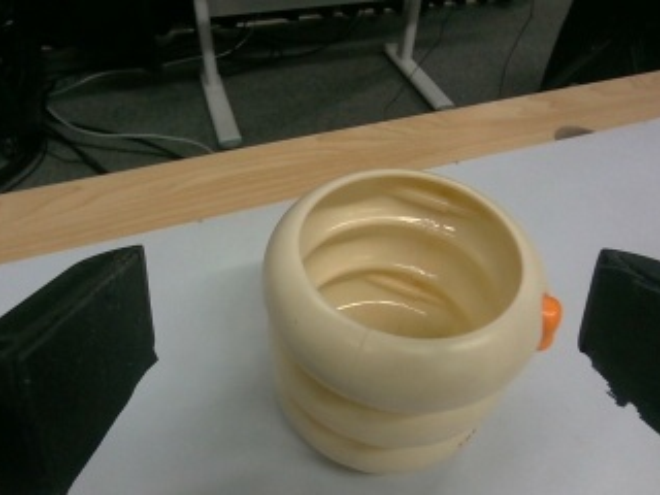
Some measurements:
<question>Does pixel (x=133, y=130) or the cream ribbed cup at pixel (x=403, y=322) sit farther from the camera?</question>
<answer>pixel (x=133, y=130)</answer>
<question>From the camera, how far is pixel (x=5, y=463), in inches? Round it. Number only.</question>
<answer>2</answer>
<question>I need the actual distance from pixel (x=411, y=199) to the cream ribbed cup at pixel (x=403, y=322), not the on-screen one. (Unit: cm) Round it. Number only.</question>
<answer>6</answer>
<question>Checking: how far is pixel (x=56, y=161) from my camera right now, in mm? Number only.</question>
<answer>1336</answer>
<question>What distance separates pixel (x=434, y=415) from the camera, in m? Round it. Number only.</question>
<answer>0.15</answer>
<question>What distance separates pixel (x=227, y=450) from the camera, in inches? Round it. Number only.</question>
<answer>8</answer>
